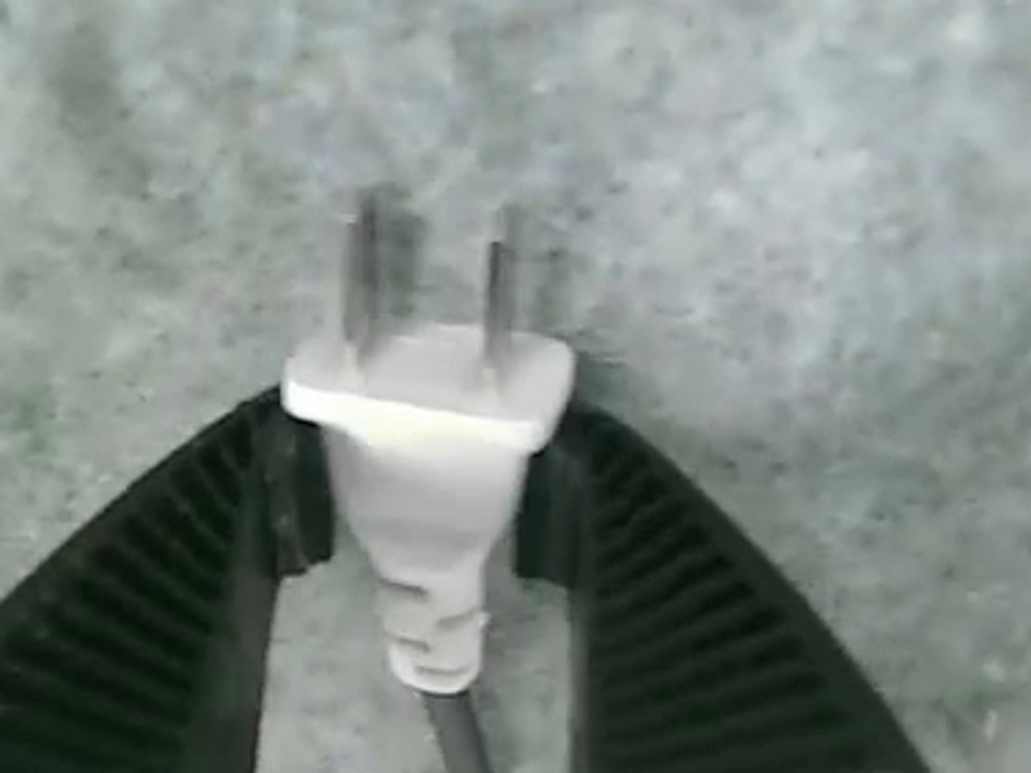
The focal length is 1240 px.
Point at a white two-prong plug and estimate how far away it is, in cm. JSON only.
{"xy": [435, 411], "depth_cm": 10.7}
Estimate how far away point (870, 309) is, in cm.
11.0
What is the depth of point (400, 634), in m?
0.124
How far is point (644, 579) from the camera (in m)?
0.099
